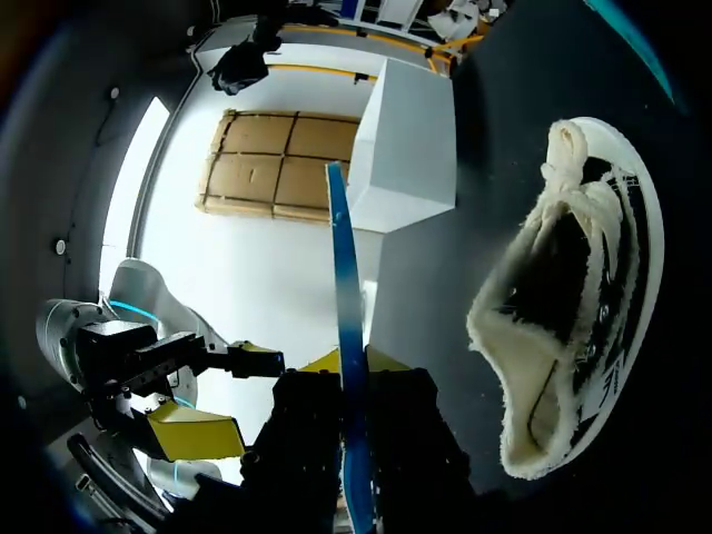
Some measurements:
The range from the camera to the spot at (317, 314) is 154cm.
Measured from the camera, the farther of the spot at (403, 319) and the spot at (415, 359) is the spot at (403, 319).
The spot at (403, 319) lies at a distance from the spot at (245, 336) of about 137cm.
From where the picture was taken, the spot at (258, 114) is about 139cm away.
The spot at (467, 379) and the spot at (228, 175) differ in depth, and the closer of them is the spot at (467, 379).
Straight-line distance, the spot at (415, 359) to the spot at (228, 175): 157cm.
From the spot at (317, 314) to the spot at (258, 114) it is 154cm.
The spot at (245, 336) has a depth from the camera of 146cm.
